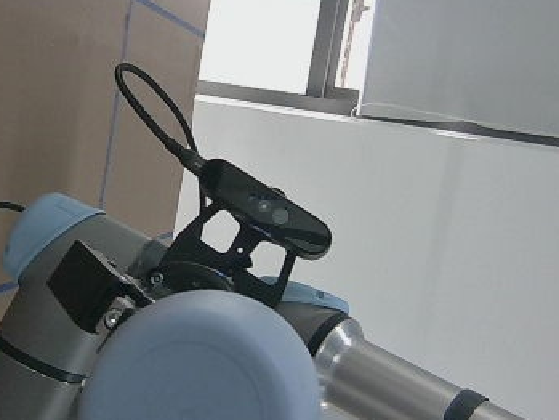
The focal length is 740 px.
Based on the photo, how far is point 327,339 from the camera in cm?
60.2

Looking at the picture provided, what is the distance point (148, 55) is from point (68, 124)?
0.893ft

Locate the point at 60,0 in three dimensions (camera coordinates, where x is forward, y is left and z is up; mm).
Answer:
(853, 259, 248)

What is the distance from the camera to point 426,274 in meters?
2.283

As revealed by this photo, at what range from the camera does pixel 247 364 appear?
275 millimetres

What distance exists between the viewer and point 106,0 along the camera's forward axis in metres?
0.976

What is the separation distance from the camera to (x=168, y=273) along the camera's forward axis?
425 mm

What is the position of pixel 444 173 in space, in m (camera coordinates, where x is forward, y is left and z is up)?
(2.238, -0.481, 0.107)

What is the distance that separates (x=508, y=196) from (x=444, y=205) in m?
0.178

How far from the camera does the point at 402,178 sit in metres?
2.268

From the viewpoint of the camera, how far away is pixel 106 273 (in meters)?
0.362

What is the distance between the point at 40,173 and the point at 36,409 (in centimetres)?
46.5

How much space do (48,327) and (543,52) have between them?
1.926 meters

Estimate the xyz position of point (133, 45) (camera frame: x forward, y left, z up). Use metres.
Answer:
(1.098, 0.219, 0.248)

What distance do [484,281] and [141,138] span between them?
1.370m

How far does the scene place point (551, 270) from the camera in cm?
220.9

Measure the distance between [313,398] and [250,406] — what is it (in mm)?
24

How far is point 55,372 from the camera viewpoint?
0.482 metres
